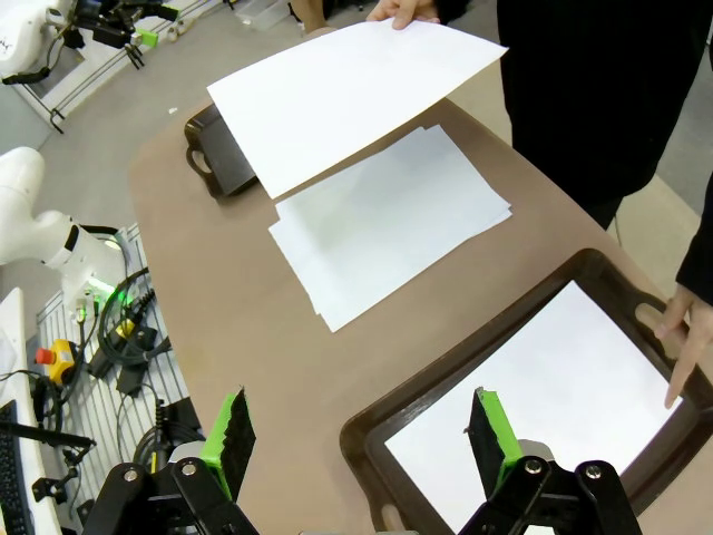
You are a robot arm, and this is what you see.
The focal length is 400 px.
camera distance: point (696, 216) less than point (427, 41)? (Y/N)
N.
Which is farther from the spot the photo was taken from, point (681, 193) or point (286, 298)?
Probably point (681, 193).
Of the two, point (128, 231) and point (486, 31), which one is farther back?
Point (486, 31) is more distant.
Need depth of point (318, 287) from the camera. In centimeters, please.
Its depth is about 54.3 centimeters.
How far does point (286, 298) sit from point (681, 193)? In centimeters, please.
Somewhere around 171.1 centimeters.
